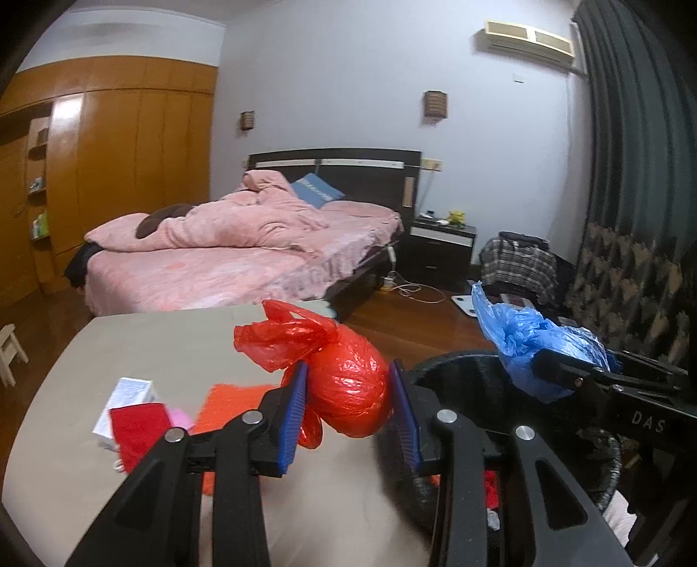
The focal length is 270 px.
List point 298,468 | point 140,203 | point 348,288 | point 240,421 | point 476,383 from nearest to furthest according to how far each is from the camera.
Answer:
1. point 240,421
2. point 298,468
3. point 476,383
4. point 348,288
5. point 140,203

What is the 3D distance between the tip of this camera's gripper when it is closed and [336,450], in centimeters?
17.7

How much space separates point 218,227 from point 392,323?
1016 millimetres

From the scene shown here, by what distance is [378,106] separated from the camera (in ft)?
6.271

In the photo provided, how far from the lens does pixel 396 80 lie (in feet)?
5.722

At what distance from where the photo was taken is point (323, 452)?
0.812 ft

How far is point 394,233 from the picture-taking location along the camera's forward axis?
6.430 feet

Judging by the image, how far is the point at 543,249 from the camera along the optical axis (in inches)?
63.12

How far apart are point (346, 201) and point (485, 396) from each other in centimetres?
209.0

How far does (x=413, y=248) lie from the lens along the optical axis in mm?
1912

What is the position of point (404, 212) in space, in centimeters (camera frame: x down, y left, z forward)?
(-70.8, -46.7, 212.0)

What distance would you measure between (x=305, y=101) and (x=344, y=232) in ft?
5.933

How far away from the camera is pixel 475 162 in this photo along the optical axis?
5.821 feet

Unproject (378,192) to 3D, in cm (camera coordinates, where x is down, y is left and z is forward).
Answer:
(-89.2, -25.9, 215.2)

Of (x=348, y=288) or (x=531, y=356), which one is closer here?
(x=531, y=356)

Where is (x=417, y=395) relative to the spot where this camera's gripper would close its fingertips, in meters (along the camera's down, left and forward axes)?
(0.000, -0.025, -0.042)

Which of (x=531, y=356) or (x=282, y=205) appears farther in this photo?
(x=282, y=205)

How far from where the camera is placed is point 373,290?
176.9cm

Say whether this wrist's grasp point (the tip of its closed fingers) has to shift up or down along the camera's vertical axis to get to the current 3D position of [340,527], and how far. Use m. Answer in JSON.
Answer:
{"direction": "down", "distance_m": 0.167}

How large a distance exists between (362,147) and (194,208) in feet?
5.336

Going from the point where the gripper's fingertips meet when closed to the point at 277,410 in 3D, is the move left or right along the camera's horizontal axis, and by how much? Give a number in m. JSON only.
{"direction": "left", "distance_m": 0.023}

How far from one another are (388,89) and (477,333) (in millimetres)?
2110

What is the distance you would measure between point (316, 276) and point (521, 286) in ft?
5.142

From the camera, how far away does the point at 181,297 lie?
642 mm

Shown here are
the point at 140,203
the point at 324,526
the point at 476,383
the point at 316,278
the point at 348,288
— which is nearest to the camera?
the point at 324,526

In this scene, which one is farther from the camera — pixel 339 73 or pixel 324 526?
pixel 339 73

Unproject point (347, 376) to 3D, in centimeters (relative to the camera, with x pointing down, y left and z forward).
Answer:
(3.3, 0.0, 10.9)
